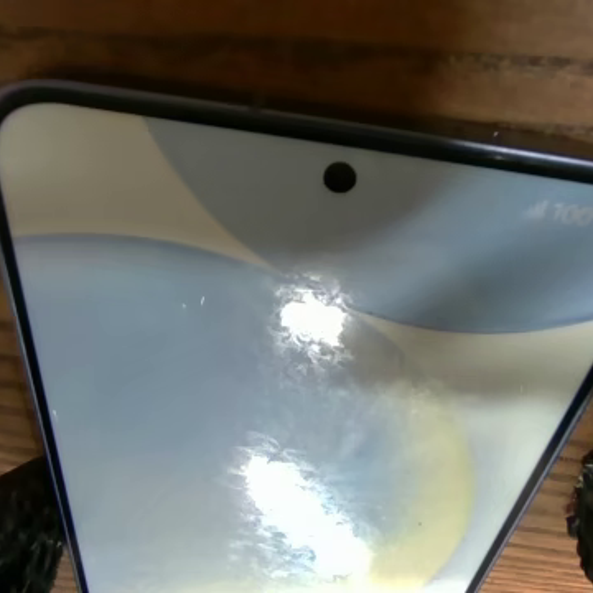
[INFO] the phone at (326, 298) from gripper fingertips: 4 cm
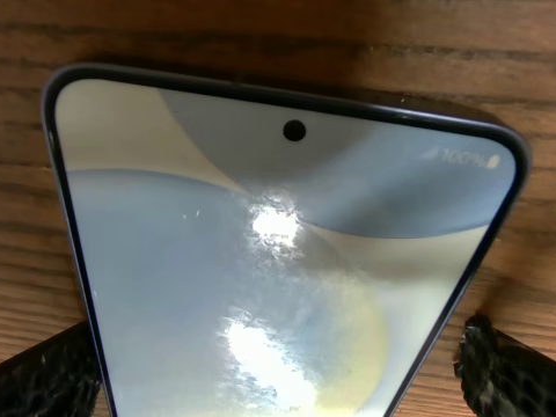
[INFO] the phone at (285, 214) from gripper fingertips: 4 cm
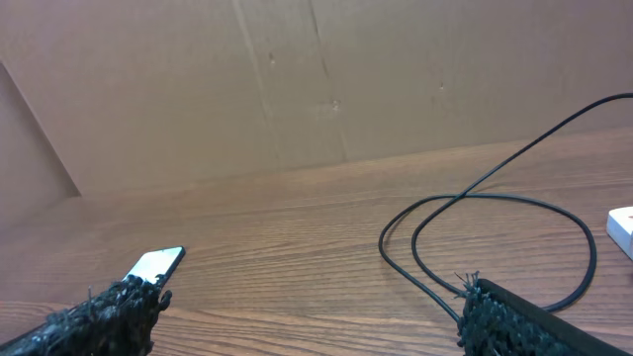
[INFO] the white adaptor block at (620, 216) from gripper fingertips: 35 cm
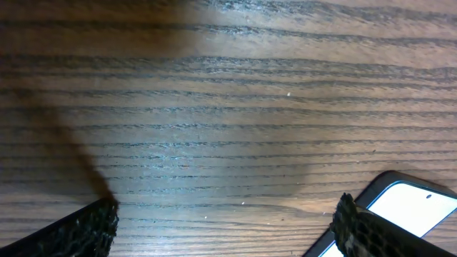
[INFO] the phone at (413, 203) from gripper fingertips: 12 cm
